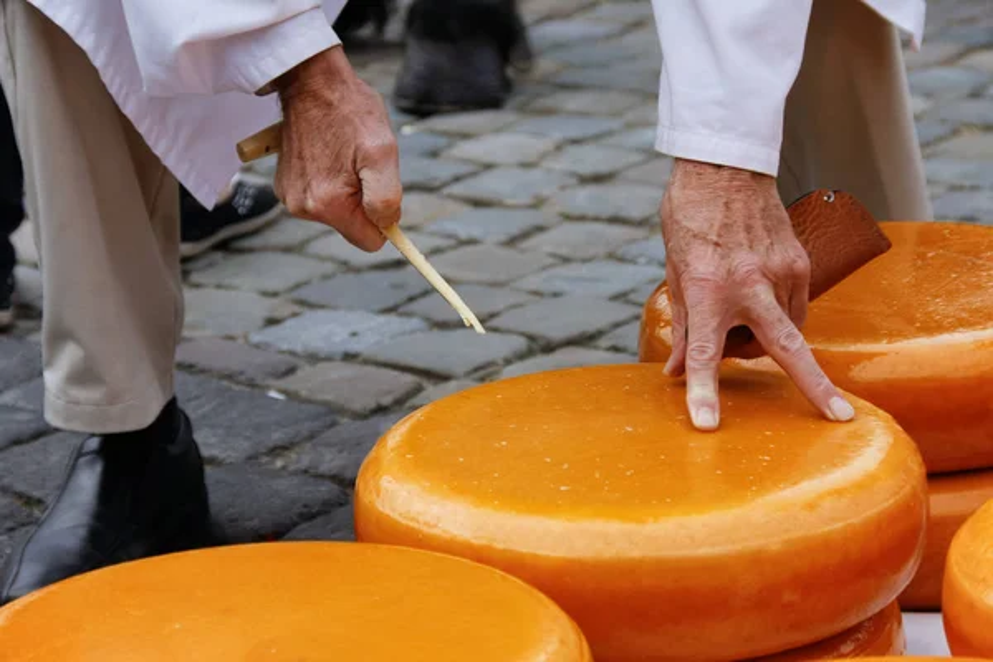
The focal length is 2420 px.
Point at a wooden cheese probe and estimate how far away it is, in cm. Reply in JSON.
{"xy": [394, 232], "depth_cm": 169.8}
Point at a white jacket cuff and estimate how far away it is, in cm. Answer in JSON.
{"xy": [719, 149], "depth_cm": 166.1}
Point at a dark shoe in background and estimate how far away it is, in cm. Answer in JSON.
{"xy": [225, 217], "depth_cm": 309.8}
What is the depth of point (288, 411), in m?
2.416
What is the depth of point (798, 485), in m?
1.480
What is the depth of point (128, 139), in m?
1.937
